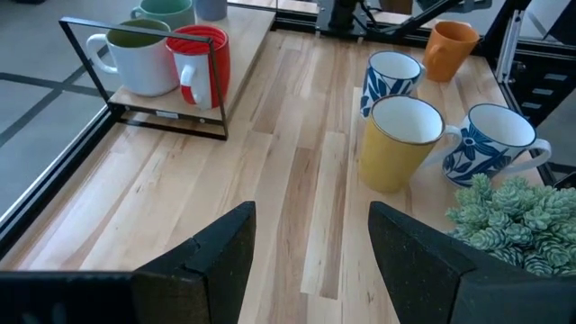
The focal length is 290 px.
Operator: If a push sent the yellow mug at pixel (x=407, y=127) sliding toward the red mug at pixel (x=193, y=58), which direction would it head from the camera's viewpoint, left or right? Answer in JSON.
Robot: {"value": "left"}
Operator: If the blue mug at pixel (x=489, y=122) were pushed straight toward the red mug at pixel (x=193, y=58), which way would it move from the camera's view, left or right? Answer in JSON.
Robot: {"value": "left"}
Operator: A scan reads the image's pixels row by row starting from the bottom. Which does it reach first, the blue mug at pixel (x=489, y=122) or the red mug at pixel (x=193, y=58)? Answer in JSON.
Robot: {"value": "the blue mug"}
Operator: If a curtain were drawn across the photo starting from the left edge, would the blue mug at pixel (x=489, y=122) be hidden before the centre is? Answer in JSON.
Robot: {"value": "no"}
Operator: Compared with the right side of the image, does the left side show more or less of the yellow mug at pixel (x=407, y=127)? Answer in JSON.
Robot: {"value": "less"}
